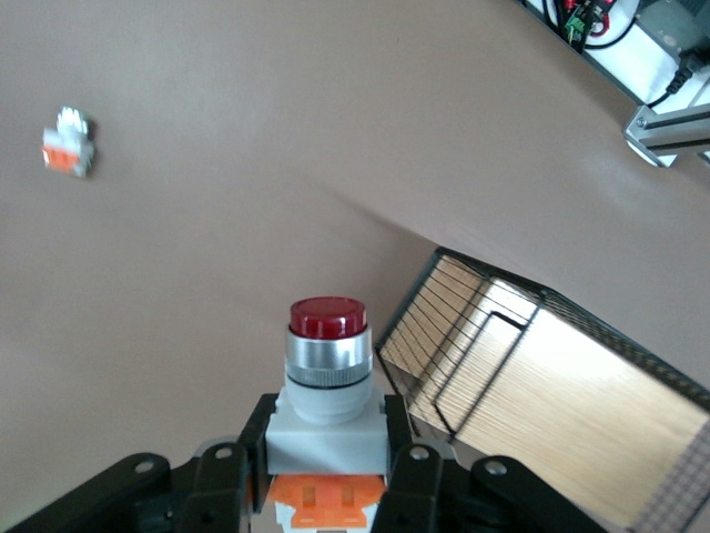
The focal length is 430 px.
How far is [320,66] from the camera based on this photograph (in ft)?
1.613

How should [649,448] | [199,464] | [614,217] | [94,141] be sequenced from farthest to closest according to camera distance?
[614,217]
[94,141]
[649,448]
[199,464]

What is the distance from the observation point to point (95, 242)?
495 millimetres

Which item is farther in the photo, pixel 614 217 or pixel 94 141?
pixel 614 217

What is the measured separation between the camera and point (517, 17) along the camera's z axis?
20.00 inches

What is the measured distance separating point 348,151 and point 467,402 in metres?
0.309

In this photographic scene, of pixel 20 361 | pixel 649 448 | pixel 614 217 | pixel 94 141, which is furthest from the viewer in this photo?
pixel 614 217

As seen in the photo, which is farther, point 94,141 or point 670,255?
point 670,255

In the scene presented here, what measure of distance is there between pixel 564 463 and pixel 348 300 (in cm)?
40.5

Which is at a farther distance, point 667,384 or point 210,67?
point 210,67

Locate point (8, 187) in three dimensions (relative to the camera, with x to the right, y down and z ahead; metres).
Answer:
(-0.389, -0.094, 0.474)

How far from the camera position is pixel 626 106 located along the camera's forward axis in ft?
1.780

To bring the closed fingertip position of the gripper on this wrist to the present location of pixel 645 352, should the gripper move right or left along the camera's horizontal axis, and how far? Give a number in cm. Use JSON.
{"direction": "right", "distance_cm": 22.5}

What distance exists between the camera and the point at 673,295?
59.7 centimetres

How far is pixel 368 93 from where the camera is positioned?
0.503 meters

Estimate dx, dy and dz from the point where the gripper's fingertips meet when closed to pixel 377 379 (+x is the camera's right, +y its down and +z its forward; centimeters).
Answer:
(3.6, 8.0, 40.3)

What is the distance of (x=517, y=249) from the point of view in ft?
1.830

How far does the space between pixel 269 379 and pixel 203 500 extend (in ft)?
1.555

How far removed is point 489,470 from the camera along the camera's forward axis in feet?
0.352

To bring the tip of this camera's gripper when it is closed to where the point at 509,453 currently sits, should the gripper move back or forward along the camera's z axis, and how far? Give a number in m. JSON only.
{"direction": "forward", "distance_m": 0.262}

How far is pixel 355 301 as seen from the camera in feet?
0.476

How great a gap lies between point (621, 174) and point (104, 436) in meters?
0.743

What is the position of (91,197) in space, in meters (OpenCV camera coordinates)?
(-0.304, -0.084, 0.486)

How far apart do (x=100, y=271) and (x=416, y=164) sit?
0.396 meters

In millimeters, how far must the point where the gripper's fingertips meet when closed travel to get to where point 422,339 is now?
302

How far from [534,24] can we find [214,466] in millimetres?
585

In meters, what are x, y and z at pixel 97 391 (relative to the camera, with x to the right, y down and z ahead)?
(-0.322, 0.148, 0.525)
